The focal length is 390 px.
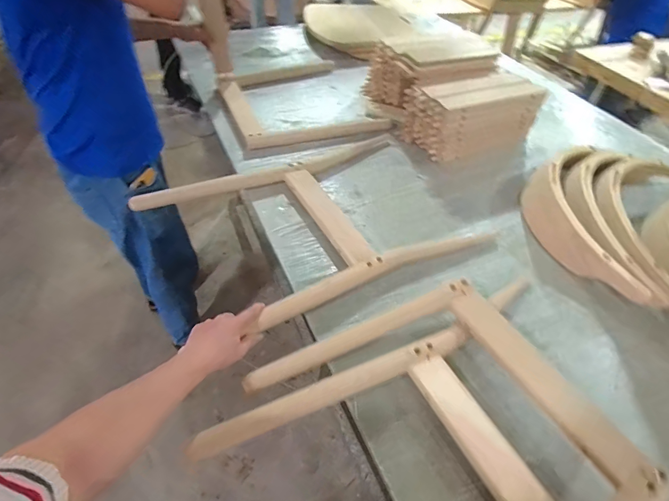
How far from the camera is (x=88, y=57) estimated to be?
2.594 ft

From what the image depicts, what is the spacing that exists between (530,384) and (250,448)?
968 mm

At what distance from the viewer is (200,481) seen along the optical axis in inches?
45.84

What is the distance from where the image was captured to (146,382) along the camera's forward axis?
466mm

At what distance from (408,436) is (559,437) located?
22.4 centimetres

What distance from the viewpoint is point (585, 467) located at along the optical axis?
54.4 cm

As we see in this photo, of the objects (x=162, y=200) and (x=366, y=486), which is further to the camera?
(x=366, y=486)

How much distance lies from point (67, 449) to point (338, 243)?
1.877 ft

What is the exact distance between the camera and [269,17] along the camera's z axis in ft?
6.608

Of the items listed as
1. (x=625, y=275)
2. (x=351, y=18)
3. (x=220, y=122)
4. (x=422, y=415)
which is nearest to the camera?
(x=422, y=415)

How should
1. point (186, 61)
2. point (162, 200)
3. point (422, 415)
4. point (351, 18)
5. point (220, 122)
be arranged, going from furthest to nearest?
1. point (351, 18)
2. point (186, 61)
3. point (220, 122)
4. point (162, 200)
5. point (422, 415)

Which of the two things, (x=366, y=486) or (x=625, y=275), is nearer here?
(x=625, y=275)

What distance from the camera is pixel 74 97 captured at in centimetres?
80.9

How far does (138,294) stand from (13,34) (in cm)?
101.5

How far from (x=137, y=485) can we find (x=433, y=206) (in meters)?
1.140

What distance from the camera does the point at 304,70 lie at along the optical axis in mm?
1399

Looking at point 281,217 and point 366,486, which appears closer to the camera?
point 281,217

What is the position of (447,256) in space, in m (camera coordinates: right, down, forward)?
(0.240, 0.012, 0.820)

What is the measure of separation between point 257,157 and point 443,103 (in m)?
0.492

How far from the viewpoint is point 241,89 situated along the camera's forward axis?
4.075ft

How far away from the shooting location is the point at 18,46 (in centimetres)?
73.6

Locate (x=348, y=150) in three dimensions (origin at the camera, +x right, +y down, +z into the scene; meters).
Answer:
(0.038, -0.280, 1.074)

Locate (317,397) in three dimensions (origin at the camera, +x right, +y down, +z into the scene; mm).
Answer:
(-25, 215, 564)
